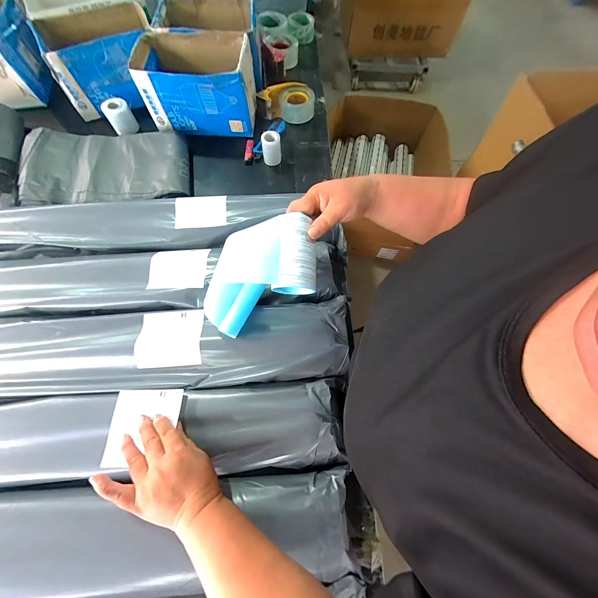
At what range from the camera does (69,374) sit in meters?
0.394

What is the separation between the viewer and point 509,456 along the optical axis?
136 mm

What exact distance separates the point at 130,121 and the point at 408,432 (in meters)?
0.998

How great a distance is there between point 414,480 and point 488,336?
11.4 cm

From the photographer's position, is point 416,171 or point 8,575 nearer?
point 8,575

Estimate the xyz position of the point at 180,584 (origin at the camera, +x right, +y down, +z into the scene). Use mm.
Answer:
(-155, 374, 333)

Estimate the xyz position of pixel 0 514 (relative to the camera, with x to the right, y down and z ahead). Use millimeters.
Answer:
(-400, 290, 341)

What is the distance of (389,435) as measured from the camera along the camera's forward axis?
0.209 meters

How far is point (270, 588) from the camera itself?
0.242 meters

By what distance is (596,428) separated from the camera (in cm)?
12.2

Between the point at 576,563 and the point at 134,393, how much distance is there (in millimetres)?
461

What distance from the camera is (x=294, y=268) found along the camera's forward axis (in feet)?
1.100

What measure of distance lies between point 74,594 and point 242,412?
284mm

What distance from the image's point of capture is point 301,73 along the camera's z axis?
92.4 cm

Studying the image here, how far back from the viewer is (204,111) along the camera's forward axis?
0.693 meters

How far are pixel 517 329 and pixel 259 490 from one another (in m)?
0.385

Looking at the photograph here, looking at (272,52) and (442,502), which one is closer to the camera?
(442,502)

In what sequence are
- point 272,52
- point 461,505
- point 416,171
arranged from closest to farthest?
1. point 461,505
2. point 272,52
3. point 416,171

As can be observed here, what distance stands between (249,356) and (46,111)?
1069 mm

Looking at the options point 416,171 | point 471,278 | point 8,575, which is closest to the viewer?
point 471,278

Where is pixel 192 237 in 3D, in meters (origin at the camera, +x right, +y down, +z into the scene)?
(-0.214, -0.123, 0.510)

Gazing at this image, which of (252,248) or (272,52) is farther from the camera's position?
(272,52)

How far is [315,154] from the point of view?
0.729 metres
